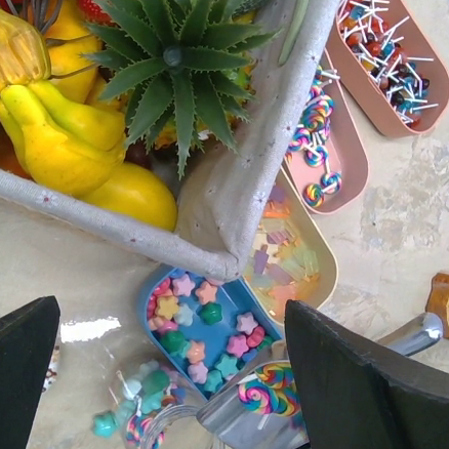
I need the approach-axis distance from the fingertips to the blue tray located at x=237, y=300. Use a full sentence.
Projected onto the approach axis, the distance from the fingertips to the blue tray located at x=237, y=300 comes to 6.1 inches.
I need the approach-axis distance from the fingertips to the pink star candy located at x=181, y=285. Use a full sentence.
Projected onto the approach axis, the distance from the fingertips to the pink star candy located at x=181, y=285 comes to 5.9 inches.
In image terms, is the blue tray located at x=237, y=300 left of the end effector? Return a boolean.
false
